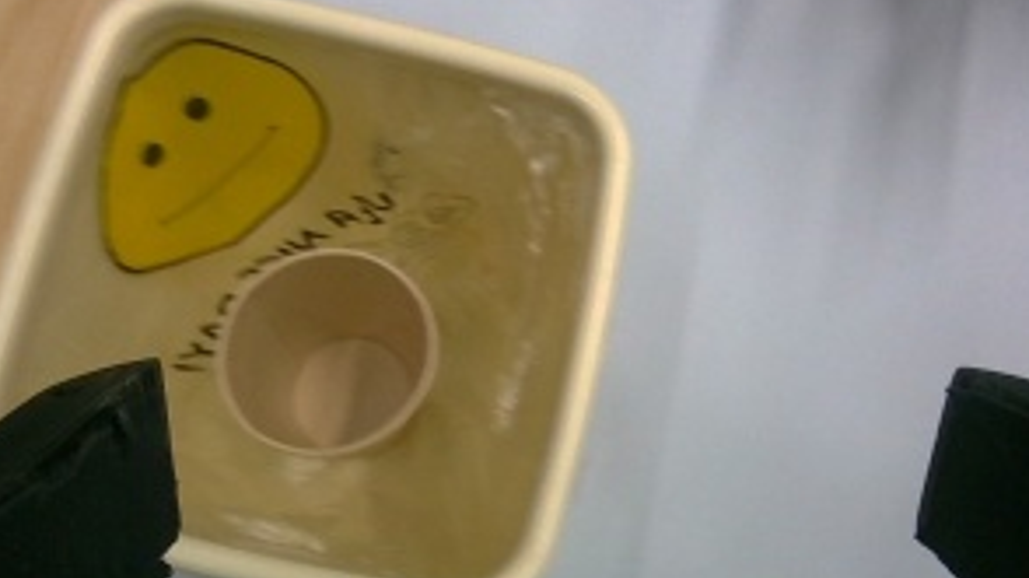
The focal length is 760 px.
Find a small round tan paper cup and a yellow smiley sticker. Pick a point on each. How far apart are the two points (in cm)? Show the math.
Small round tan paper cup: at (330, 352), depth ≈ 33.7 cm
Yellow smiley sticker: at (211, 152), depth ≈ 25.4 cm
Gap in the image plane ≈ 7.0 cm
Depth gap = 33.7 - 25.4 = 8.3 cm
Total distance = √(gap in the image plane² + depth gap²) = √(7.0² + 8.3²) = 10.9 cm
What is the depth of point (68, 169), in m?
0.206
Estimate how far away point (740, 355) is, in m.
0.355
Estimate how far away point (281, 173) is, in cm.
26.7
